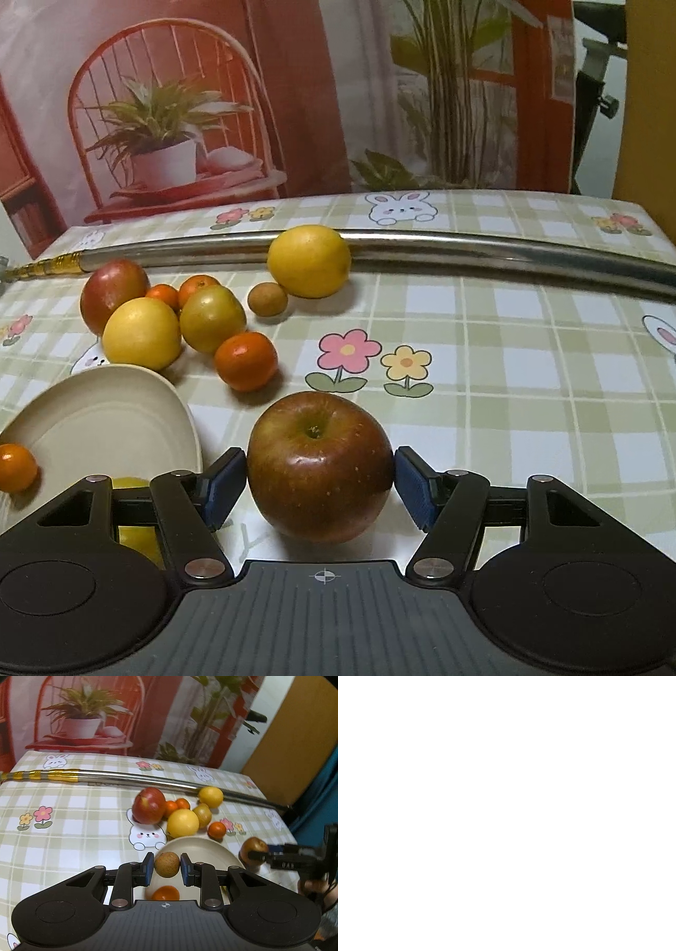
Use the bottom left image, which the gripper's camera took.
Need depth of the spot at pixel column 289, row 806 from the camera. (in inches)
About 22.4in.
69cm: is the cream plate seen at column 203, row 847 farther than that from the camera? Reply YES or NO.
NO
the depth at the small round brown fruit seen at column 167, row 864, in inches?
Looks like 5.5in.
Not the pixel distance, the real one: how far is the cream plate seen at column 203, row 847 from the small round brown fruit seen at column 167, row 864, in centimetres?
Just about 15.9cm.
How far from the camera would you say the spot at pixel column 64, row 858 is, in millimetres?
Looks like 201mm.
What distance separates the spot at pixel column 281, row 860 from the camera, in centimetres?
It's roughly 20.0cm from the lens.
